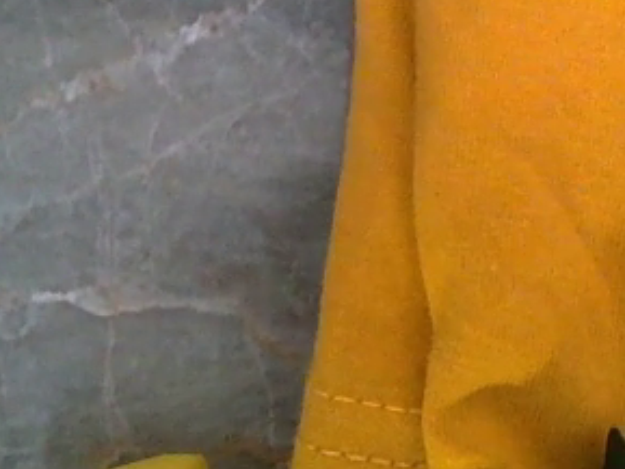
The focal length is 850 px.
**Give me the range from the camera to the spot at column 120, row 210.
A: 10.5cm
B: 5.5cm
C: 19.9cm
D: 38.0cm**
A

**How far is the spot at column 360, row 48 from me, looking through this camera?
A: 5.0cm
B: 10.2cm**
B

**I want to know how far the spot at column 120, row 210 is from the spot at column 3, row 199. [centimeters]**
1.4cm

